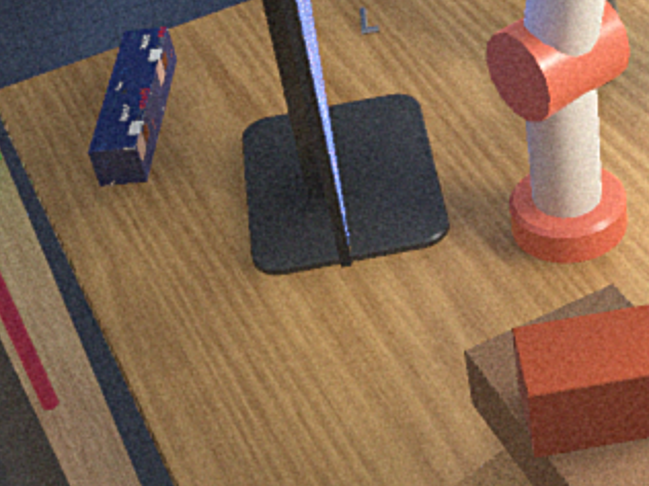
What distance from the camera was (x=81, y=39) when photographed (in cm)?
162.8

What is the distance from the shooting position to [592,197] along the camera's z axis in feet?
3.635

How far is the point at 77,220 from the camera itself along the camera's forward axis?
127.6 centimetres

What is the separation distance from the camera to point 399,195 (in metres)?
1.209

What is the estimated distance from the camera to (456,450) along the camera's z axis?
997 millimetres

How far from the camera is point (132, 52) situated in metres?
1.396

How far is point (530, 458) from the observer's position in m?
0.769

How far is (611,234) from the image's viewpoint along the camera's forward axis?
111.1 centimetres

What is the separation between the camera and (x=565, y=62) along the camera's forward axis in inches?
39.54
